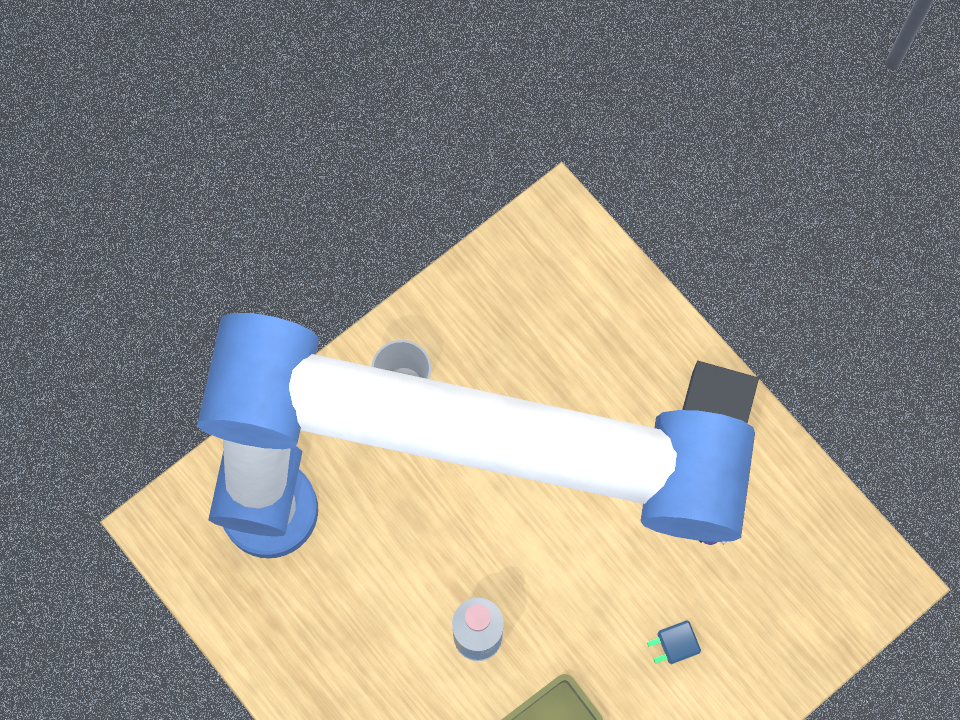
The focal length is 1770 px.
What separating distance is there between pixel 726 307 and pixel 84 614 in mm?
1240

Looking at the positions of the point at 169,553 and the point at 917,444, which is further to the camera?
the point at 917,444

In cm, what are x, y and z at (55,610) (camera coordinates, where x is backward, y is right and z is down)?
(-301.0, -72.2, 42.6)

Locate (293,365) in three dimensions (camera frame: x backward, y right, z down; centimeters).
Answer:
(-160.0, -16.9, 0.5)

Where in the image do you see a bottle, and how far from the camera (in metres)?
[477,629], 2.047 metres

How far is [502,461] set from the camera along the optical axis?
1.616m

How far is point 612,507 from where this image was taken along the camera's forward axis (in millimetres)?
2266

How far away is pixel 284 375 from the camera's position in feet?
5.220

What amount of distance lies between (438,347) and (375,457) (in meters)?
0.169

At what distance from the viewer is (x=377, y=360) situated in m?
2.244

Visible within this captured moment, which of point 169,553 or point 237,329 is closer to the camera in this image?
point 237,329

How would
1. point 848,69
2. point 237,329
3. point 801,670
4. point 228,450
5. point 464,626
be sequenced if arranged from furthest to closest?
1. point 848,69
2. point 801,670
3. point 464,626
4. point 228,450
5. point 237,329

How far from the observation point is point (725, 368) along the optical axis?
226.0 centimetres

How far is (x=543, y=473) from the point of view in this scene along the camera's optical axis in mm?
1620

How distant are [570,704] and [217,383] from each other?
2.646 feet

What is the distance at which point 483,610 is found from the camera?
2054 mm

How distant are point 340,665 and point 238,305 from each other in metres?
1.097

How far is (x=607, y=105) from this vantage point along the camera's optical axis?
128.78 inches
